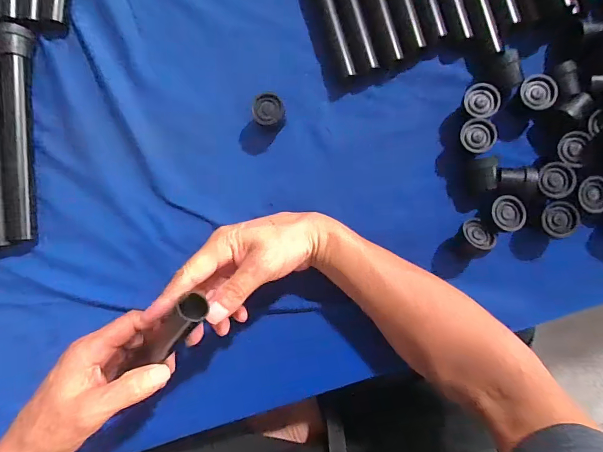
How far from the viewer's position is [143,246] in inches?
16.20

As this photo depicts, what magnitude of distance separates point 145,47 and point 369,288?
0.375 meters

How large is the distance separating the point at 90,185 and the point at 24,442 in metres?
0.260

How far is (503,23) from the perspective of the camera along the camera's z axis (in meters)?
0.352

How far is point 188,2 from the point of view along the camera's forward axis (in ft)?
1.412

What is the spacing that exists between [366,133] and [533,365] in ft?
0.898

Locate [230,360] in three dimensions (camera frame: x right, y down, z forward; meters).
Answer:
(-0.077, 0.150, 0.402)

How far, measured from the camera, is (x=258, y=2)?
421mm

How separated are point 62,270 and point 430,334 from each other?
0.398m

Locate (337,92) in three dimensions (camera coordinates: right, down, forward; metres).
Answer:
(0.042, -0.149, 0.393)

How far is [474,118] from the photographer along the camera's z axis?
13.65 inches

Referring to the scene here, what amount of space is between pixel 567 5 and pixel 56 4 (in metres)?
0.554

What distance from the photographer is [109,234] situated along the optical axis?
1.372ft

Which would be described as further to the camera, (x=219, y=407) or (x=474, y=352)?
(x=219, y=407)

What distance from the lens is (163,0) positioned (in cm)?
43.3

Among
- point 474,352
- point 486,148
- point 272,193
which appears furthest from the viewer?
point 272,193

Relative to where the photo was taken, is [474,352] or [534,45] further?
[534,45]

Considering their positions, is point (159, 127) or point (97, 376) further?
point (159, 127)

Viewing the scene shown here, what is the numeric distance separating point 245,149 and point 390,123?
0.165 meters

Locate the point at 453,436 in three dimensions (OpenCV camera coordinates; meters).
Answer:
(0.182, 0.251, 0.411)

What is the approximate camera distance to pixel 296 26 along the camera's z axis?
40.9 centimetres

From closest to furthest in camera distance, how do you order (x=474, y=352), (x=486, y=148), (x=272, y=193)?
(x=474, y=352) < (x=486, y=148) < (x=272, y=193)

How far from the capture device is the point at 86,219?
0.424m
